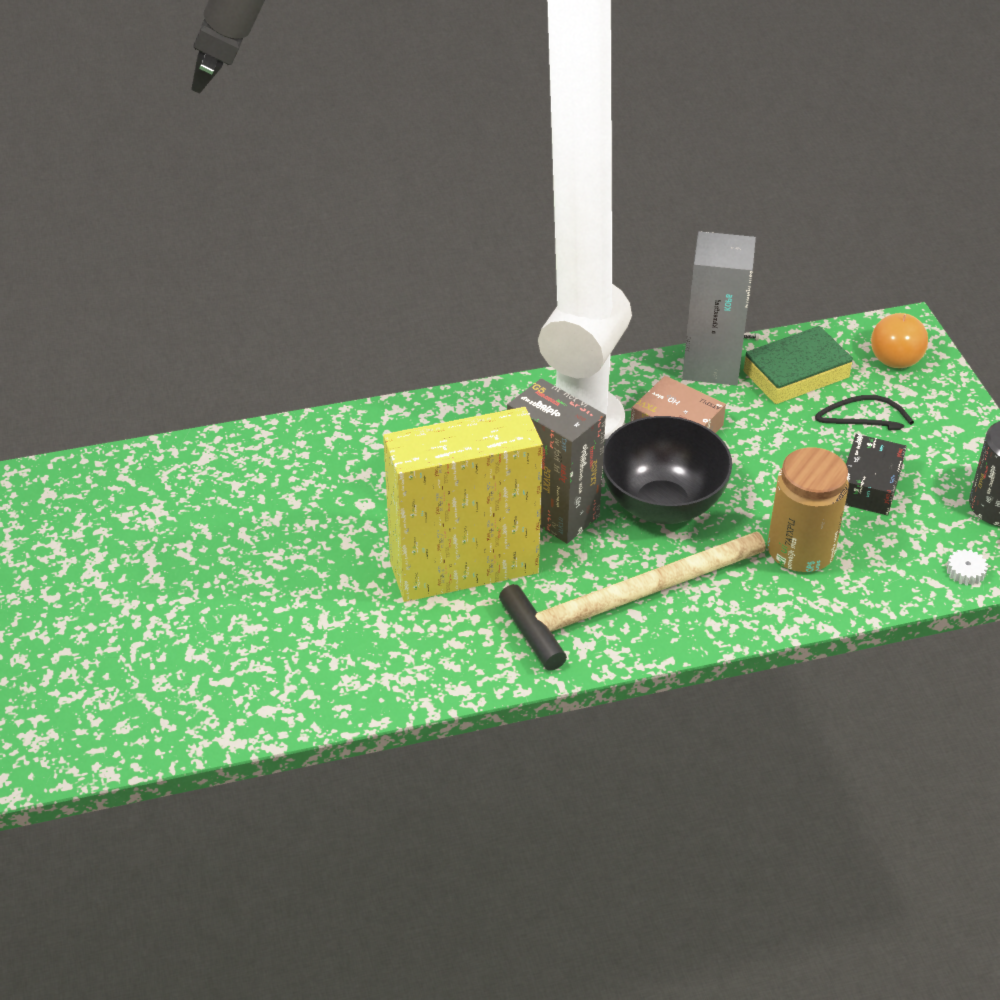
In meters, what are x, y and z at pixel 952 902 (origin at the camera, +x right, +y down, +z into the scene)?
(0.670, 0.596, 2.659)

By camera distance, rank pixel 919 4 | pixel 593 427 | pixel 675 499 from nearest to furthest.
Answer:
pixel 593 427 → pixel 675 499 → pixel 919 4

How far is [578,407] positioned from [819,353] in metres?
0.421

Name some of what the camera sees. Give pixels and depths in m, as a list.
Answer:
- sponge [797, 364]: 2.239 m
- jar [808, 509]: 1.956 m

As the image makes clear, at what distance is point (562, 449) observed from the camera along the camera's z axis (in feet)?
6.453

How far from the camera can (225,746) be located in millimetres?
1853

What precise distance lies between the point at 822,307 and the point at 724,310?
5.035ft

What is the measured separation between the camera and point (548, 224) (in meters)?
3.853

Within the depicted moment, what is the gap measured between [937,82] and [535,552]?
2.687 metres

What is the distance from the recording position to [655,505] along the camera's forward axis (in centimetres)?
201.6

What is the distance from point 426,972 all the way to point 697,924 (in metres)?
0.403

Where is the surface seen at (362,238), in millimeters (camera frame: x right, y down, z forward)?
(-292, -556, 3814)

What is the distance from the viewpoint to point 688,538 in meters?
2.069

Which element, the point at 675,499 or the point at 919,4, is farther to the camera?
the point at 919,4

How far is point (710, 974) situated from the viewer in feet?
8.436

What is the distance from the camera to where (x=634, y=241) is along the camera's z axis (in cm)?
381.2

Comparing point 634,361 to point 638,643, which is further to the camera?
point 634,361

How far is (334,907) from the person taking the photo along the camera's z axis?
2647 millimetres
